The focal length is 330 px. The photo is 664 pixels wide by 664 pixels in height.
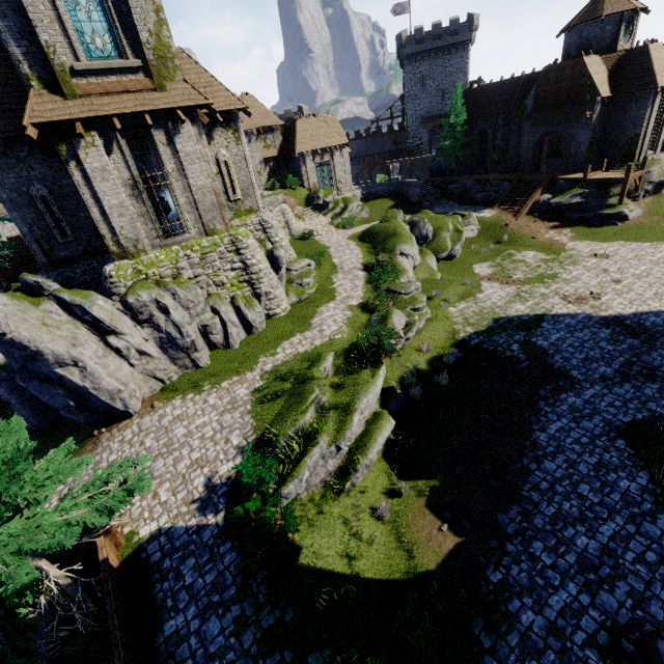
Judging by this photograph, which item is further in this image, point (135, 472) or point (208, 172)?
point (208, 172)

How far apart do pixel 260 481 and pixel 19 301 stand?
40.2 ft

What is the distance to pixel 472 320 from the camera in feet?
65.0

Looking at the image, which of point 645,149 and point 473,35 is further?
point 473,35

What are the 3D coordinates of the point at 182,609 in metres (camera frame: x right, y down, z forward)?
(-4.04, 7.48, 8.95)

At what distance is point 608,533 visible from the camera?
9555 mm

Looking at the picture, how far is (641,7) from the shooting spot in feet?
92.9

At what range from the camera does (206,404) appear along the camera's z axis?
1414 cm

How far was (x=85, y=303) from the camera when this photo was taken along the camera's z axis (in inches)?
553

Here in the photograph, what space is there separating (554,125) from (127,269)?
38.7 metres

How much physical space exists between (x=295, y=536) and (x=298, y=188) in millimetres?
36185

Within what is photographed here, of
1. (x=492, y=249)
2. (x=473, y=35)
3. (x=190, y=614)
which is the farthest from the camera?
(x=473, y=35)

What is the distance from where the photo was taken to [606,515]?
32.8 feet

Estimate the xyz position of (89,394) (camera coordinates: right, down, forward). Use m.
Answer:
(-9.82, 2.54, 13.46)

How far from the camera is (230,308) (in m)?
17.6

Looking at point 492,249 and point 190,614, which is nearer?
point 190,614

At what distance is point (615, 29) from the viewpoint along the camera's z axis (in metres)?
28.9

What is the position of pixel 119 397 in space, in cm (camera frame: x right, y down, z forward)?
(-888, 276, 1390)

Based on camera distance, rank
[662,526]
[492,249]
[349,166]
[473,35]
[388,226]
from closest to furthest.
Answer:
[662,526]
[388,226]
[492,249]
[349,166]
[473,35]

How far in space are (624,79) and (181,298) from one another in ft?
134

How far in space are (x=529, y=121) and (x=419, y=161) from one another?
93.3 feet

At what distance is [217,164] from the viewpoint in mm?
19312

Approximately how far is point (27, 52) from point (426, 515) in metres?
21.6
